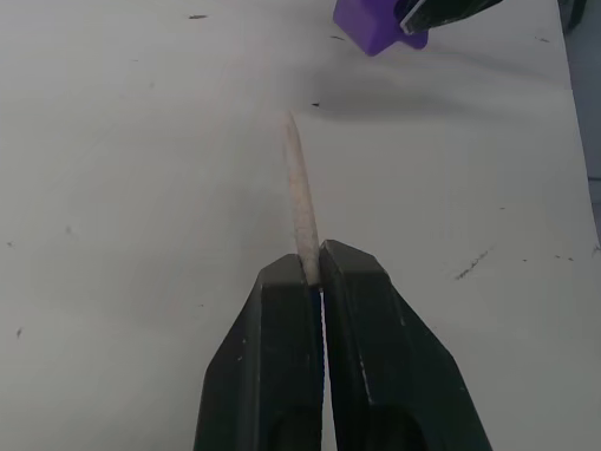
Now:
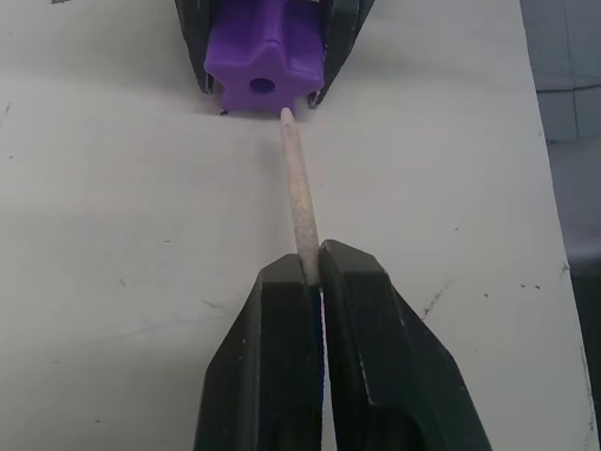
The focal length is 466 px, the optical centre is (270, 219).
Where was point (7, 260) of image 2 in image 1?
[144, 185]
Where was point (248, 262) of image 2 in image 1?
[328, 210]
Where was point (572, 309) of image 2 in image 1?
[599, 283]
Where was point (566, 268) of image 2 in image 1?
[597, 249]
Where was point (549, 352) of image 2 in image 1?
[577, 312]
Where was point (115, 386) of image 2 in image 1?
[218, 282]
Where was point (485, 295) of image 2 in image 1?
[523, 261]
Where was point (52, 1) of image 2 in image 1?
[190, 17]
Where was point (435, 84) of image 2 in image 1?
[488, 103]
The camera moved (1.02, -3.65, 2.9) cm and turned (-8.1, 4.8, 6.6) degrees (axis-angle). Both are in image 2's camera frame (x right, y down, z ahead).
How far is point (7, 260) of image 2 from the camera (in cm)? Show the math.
Match in image 1: (144, 185)
Lens distortion: small
With the camera's turn undone = (144, 185) rotated by (8.1, -4.8, -6.6) degrees = (91, 134)
Shift in y = 134 - 260 = -126 px
Pixels from centre = 134 - 219 = -85 px
Depth = (focal length * move down - pixels from centre * move ahead) / shift = (466 * (-3.65) - (-85) * 2.9) / (-126) = (-1700.9 - (-246.5)) / (-126) = -1454.4 / (-126) = 11.5 cm
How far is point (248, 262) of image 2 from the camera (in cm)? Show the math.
Match in image 1: (328, 210)
Lens distortion: small
With the camera's turn undone = (328, 210) rotated by (8.1, -4.8, -6.6) degrees = (284, 139)
Shift in y = 139 - 262 = -123 px
Pixels from centre = 139 - 219 = -80 px
Depth = (focal length * move down - pixels from centre * move ahead) / shift = (466 * (-3.65) - (-80) * 2.9) / (-123) = (-1700.9 - (-232)) / (-123) = -1468.9 / (-123) = 11.9 cm
